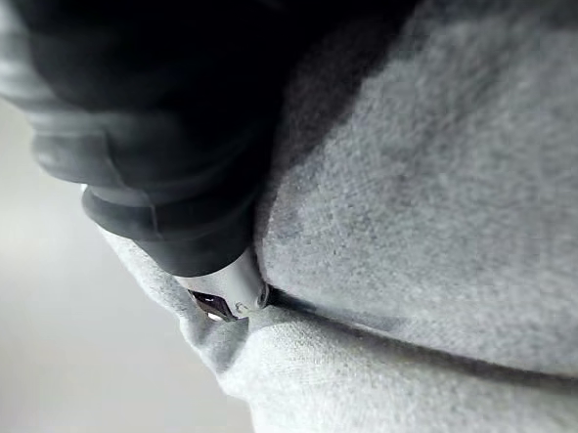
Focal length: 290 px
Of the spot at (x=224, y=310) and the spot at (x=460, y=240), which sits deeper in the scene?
The spot at (x=224, y=310).
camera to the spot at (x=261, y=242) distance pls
3 in.
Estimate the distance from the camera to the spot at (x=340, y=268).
3 in.
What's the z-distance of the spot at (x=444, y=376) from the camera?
3 in.
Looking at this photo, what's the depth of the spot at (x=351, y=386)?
3 in.
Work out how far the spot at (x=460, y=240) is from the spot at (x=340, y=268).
1 in.
